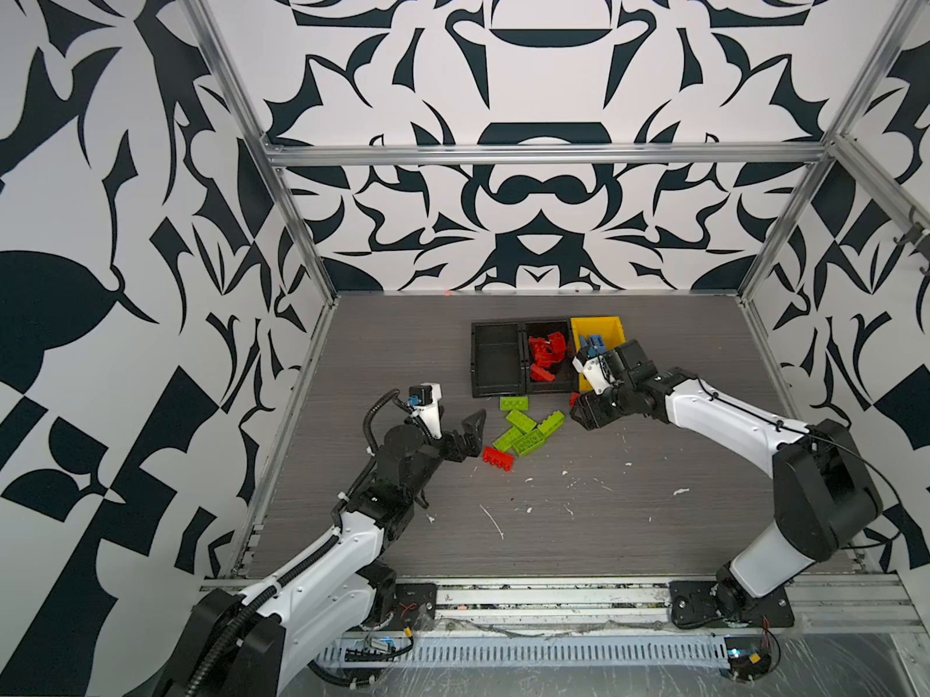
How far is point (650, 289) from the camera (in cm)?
129.1
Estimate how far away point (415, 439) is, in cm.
64.7
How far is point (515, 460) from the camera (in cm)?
92.5
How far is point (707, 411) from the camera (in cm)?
58.4
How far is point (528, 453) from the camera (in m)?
0.929
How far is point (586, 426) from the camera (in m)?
0.821
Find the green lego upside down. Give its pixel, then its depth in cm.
(526, 444), 92.9 cm
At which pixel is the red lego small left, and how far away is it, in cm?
(504, 462), 91.4 cm
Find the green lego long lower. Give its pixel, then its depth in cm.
(508, 439), 95.3 cm
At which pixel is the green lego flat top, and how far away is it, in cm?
(507, 404), 101.4 cm
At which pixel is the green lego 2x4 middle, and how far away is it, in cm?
(526, 424), 96.6 cm
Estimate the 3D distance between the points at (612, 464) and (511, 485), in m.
0.216
